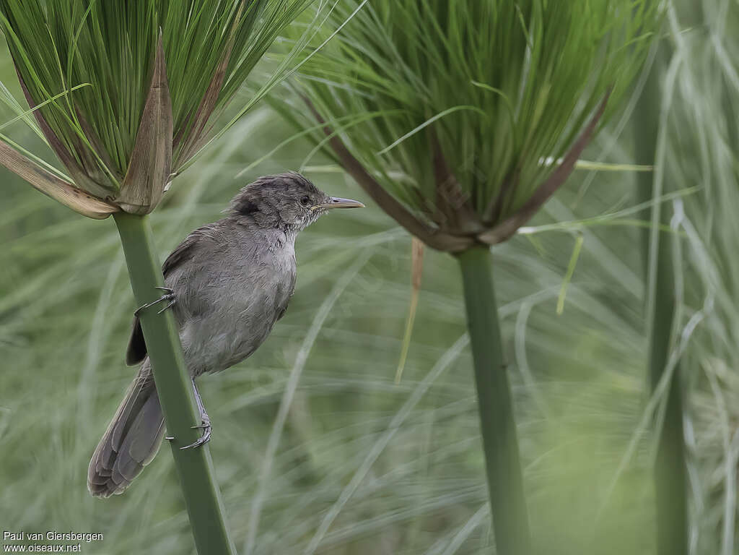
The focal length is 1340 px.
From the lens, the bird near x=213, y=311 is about 67.8 centimetres away.
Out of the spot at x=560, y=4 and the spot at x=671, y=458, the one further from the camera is the spot at x=671, y=458.
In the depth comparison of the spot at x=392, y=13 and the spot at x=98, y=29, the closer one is the spot at x=98, y=29.
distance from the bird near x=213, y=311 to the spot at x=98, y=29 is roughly 22.0 centimetres
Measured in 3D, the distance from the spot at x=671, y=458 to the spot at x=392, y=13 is 26.8 centimetres.
